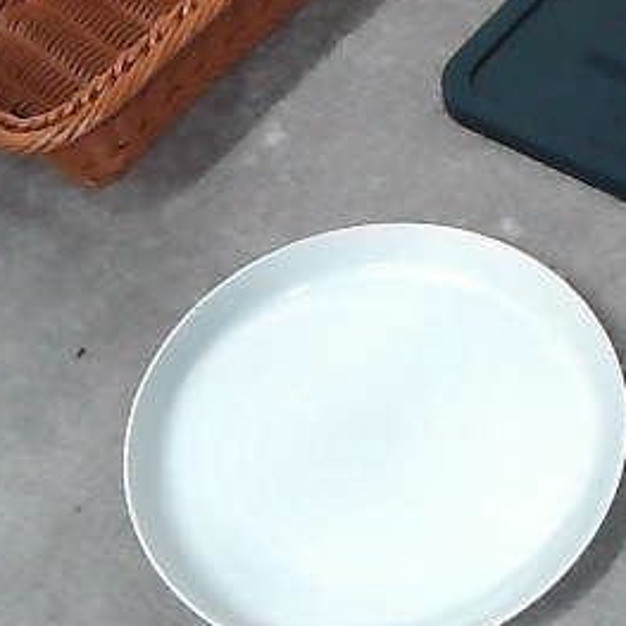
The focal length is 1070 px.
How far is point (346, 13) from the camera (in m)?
0.524
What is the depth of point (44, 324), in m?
0.482
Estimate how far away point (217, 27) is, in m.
0.487
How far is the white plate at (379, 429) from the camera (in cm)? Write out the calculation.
Real size ~ 18.3 cm
Edge pixels: (127, 443), (624, 443)
Size in the image = 624 - 127 = 497 px
Distance from the camera = focal length * real size / size in the image = 1070 * 18.3 / 497 = 39.4 cm
